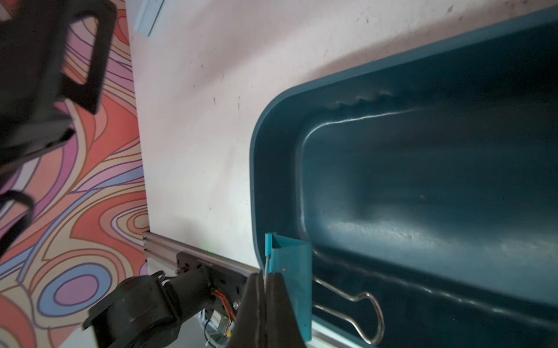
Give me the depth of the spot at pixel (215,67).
It's 29.9 centimeters away.
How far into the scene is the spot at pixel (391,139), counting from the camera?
About 16.2 centimeters from the camera.
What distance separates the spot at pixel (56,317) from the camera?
41.9 centimeters.
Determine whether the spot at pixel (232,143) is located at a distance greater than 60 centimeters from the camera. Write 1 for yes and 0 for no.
0
